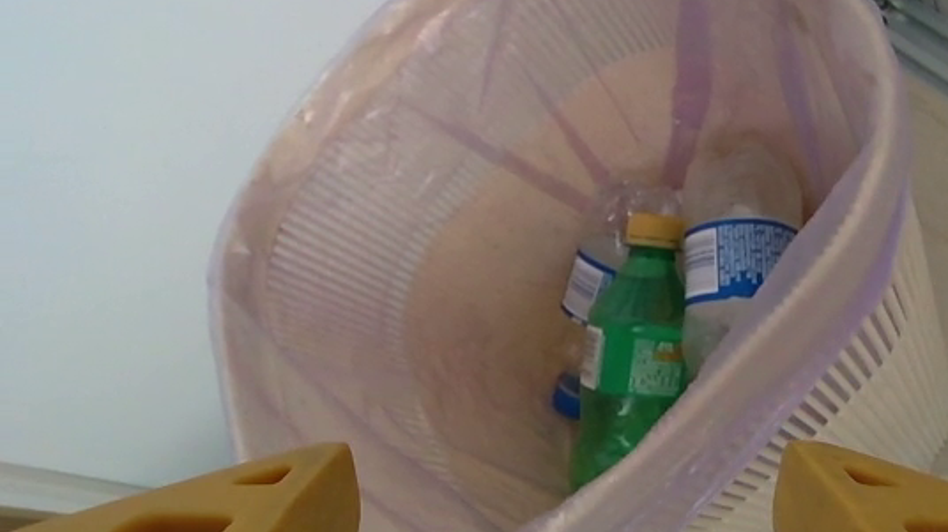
To correct an aim that landed on the blue cap near column 563, row 395 when the white-capped bottle near column 740, row 188 was the target, which way in the image should it move, right or left?
Answer: Right.
If the wrist turned the camera away from the yellow cap near column 649, row 228, would it be turning left or right?
Answer: Left.
In pixel coordinates, is x of the blue cap near column 563, row 395 minus x of the white-capped bottle near column 740, row 188 negative or positive?
Answer: Negative.
With y growing downward, would a filter keeping objects whose y is smaller than the y of the white-capped bottle near column 740, row 188 keep the blue cap near column 563, row 395?
Answer: No.
